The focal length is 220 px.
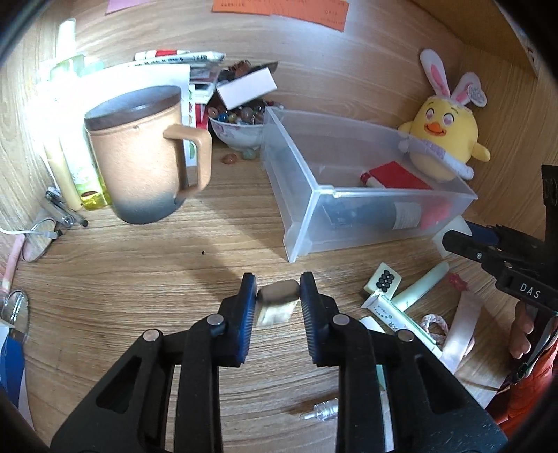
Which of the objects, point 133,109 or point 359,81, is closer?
point 133,109

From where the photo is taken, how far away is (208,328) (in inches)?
2.77

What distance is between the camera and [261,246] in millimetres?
187

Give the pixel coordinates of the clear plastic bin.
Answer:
[349,195]

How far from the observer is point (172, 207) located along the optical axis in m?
0.184

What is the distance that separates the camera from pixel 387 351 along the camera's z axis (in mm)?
61

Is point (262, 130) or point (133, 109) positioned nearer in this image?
point (133, 109)

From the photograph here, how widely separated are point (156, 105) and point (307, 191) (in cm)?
12.1

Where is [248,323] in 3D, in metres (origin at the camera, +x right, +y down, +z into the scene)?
(-0.013, 0.041, 0.082)

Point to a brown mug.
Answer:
[140, 157]

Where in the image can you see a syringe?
(323, 415)

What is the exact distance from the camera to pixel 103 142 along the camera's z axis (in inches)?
4.17

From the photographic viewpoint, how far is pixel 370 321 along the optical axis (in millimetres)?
128

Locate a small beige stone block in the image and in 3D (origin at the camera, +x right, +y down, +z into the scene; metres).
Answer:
(277, 302), at (-0.001, 0.045, 0.119)

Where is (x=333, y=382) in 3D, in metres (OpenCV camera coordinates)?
(0.037, 0.107, 0.115)

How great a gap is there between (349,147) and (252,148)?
140 mm

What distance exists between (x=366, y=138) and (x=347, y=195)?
0.201 metres

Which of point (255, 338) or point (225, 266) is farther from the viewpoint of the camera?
point (225, 266)

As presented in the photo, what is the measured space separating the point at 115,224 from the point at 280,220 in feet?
0.567

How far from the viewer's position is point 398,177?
10.78 inches

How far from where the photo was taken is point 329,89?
31.5 centimetres
